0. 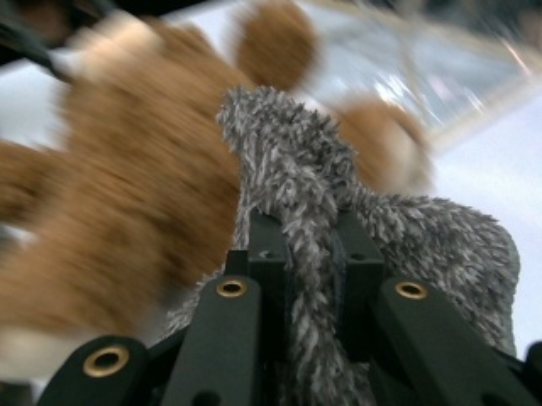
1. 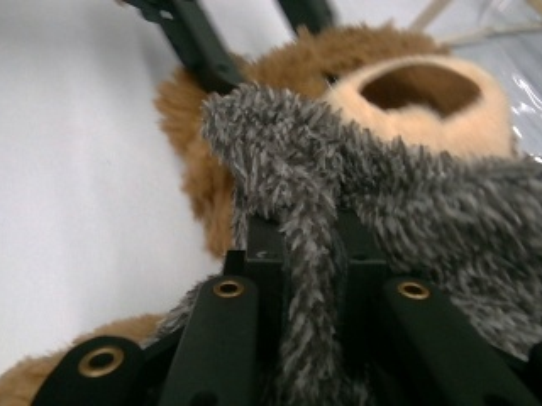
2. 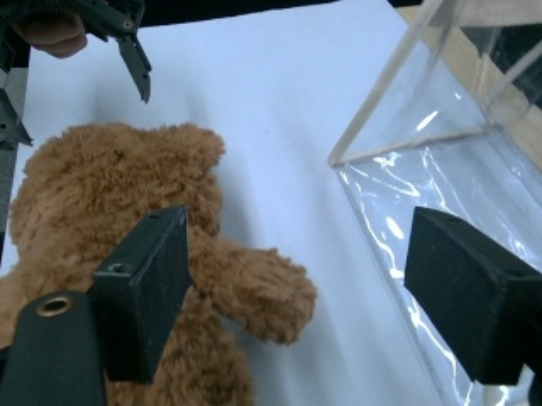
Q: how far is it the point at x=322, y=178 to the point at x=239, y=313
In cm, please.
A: Approximately 19.9 centimetres.
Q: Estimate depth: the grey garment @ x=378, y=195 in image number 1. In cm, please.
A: It's 10.1 centimetres away.
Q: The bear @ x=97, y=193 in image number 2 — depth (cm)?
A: About 19.5 centimetres.
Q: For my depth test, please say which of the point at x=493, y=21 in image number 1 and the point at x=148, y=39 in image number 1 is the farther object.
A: That would be the point at x=493, y=21 in image number 1.
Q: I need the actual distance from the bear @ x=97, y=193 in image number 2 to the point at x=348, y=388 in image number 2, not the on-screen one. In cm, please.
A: That's roughly 20.8 centimetres.
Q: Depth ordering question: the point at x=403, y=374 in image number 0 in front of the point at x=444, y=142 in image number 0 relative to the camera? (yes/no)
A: yes
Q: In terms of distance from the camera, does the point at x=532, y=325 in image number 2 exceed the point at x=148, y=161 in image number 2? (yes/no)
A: no
